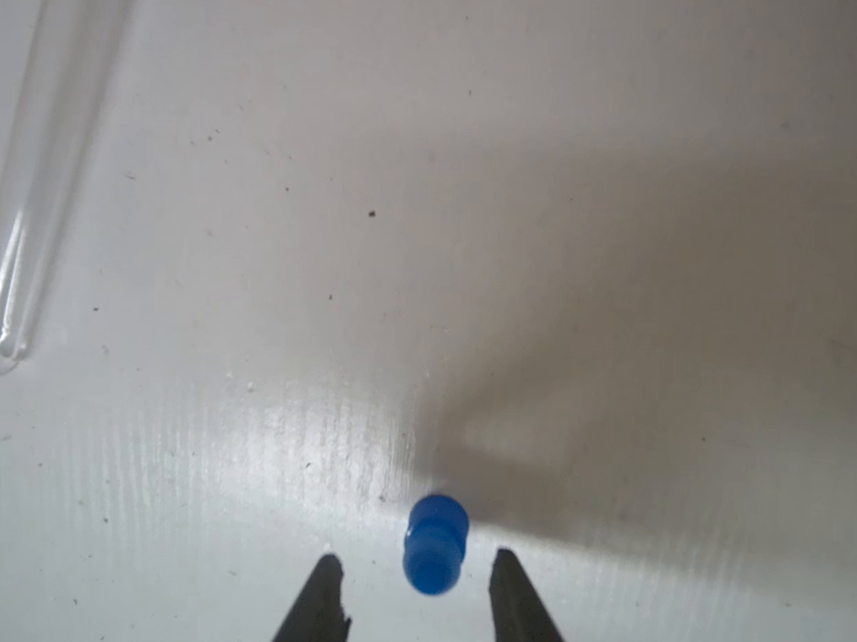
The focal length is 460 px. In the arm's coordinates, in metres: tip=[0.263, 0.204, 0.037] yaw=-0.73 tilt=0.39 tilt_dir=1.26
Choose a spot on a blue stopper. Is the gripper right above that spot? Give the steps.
Blue stopper: pixel (438, 518)
Spot straight below the gripper: (417, 545)
Offset right in the image ≈ 0.004 m
Offset up in the image ≈ 0.001 m
Image right, in the arm's axes = (cos(yaw), sin(yaw)) = (cos(-0.73), sin(-0.73)) = (0.745, -0.667)
Image up, in the arm's axes = (-sin(yaw), cos(yaw)) = (0.667, 0.745)
Move = offset right * image right + offset up * image up = 0.004 * (0.745, -0.667) + 0.001 * (0.667, 0.745) = (0.004, -0.002) m
Target = tip + move = (0.263, 0.204) + (0.004, -0.002) = (0.267, 0.202) m
Distance to move = sqrt(0.004^2 + (-0.002)^2) = 0.004 m
Lined up (within 0.02 m)? 0.004 < 0.02, so yes
